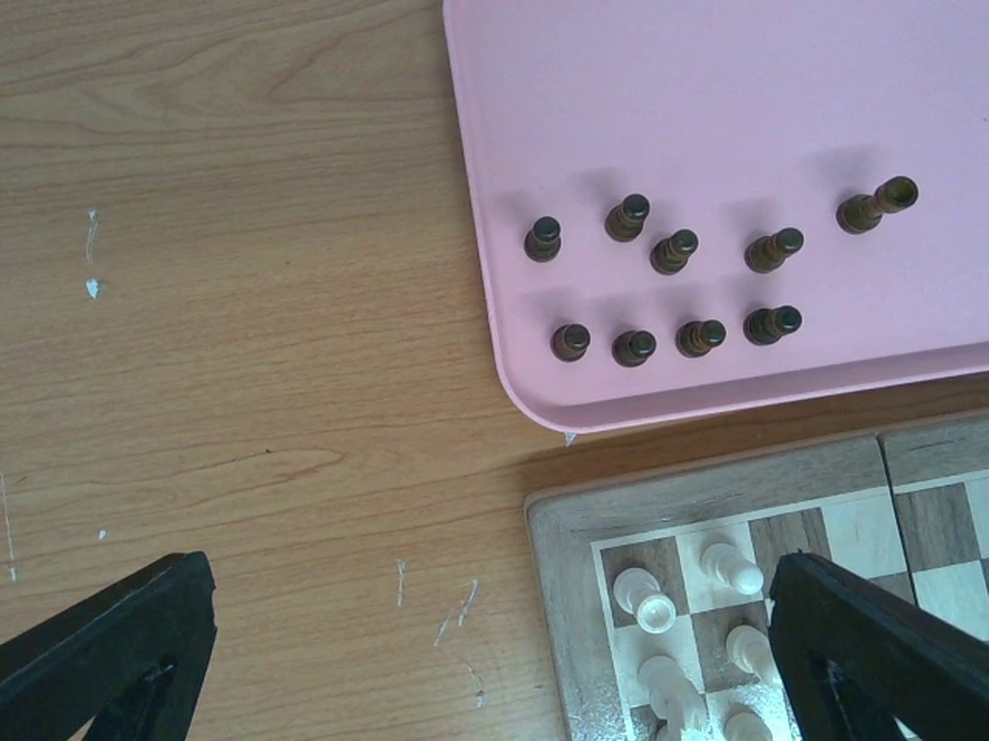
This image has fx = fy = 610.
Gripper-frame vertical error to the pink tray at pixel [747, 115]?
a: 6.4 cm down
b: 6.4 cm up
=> b
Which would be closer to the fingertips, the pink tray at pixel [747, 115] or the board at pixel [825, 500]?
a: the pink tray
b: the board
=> b
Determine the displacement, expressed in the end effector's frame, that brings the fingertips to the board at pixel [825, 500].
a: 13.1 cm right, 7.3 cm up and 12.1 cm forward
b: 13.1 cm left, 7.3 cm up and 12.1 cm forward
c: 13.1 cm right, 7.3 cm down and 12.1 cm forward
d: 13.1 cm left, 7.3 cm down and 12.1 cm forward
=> c
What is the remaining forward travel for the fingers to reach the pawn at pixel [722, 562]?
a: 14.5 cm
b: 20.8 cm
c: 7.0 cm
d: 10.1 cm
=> d
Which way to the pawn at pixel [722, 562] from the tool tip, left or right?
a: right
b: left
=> a
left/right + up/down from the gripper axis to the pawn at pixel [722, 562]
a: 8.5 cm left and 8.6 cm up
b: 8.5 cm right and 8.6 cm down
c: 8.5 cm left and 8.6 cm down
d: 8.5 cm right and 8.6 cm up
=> b
